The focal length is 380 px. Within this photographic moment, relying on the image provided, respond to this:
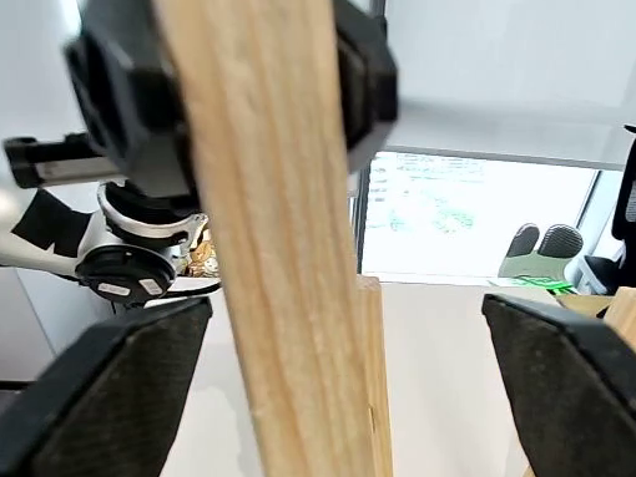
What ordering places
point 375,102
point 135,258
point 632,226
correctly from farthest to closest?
1. point 632,226
2. point 135,258
3. point 375,102

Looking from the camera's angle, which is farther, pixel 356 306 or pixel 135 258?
pixel 135 258

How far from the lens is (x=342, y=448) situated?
74 millimetres

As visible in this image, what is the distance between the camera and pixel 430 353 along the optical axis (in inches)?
20.38

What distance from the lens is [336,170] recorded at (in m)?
0.063

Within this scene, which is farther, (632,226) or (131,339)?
(632,226)

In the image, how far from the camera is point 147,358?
0.234 ft

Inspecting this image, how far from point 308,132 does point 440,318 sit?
1.930 feet

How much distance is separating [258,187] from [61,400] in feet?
0.136

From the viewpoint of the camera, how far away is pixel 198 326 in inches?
3.66

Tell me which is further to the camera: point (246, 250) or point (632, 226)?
point (632, 226)

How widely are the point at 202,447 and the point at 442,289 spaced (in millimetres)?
468

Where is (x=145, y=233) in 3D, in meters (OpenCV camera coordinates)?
(-0.129, -0.003, 0.299)

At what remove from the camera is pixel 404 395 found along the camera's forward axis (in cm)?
44.7

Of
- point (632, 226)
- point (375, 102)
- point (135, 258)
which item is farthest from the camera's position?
point (632, 226)

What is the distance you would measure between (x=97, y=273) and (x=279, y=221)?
0.927ft

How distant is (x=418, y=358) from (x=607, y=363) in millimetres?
484

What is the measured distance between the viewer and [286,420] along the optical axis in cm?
7.0

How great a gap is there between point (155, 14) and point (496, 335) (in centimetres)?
9.0

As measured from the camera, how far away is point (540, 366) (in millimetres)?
69

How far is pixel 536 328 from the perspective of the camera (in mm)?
71

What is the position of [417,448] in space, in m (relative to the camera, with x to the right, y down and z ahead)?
(0.107, 0.228, 0.382)

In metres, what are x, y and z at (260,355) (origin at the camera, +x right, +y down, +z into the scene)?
(-0.010, 0.021, 0.067)
